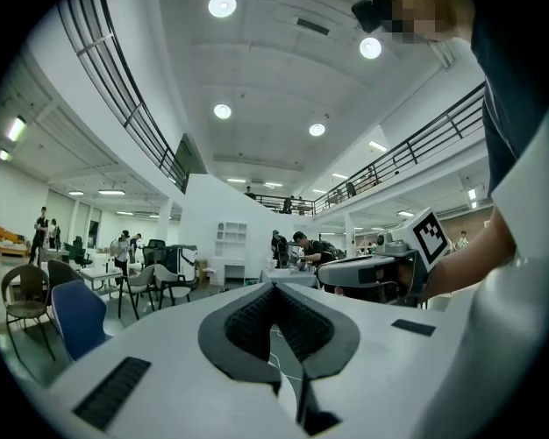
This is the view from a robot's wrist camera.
deeper of the point at [191, 239] and the point at [176, 258]: The point at [191, 239].
camera range to the point at [200, 286]: 3.42 meters.
Distance (the point at [191, 239], the point at [291, 203]): 5.81 meters.
estimated 3D distance, the point at [176, 258] to the point at [271, 237]: 3.44 meters.
farther object (the point at [196, 199] | the point at [291, 203]): The point at [291, 203].
est. distance the point at [196, 199] to the point at [293, 112]: 5.63 meters.
viewer distance to the point at [293, 112]: 4.85 meters.
the point at [271, 237] distance from lens: 5.34 meters.
